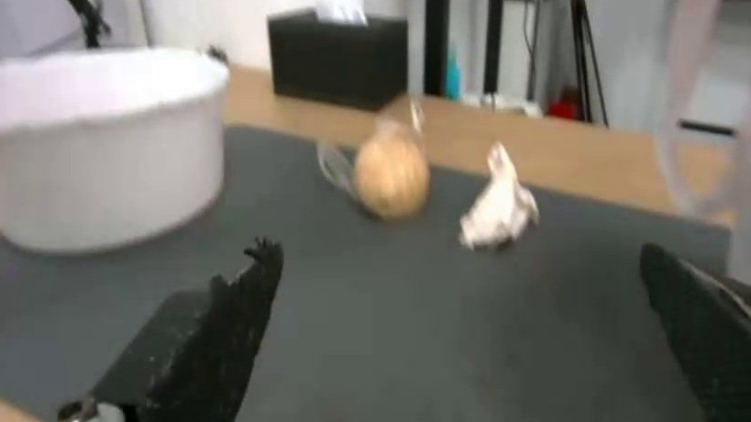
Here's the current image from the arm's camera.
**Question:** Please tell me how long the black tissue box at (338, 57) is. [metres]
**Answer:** 0.228 m.

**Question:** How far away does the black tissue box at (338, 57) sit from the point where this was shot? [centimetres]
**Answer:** 70.3 cm.

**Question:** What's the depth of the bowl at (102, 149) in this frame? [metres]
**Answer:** 0.349 m.

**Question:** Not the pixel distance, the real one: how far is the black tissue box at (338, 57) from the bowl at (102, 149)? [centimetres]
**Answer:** 41.0 cm.

